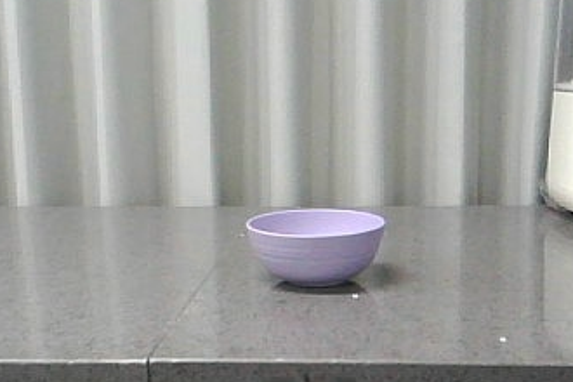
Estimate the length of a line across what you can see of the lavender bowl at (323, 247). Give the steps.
Physical span ≈ 11.5 cm
Edges: (252, 247), (377, 247)
Apparent span = 377 − 252 = 125 px
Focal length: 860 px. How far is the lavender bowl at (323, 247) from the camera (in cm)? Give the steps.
Distance from the camera = focal length × physical span / apparent span = 860 × 11.5 / 125 = 79.1 cm
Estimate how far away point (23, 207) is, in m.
1.244
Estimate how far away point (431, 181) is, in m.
1.246
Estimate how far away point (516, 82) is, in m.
1.217
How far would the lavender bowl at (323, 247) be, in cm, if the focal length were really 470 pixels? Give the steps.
Distance from the camera = focal length × physical span / apparent span = 470 × 11.5 / 125 = 43.2 cm
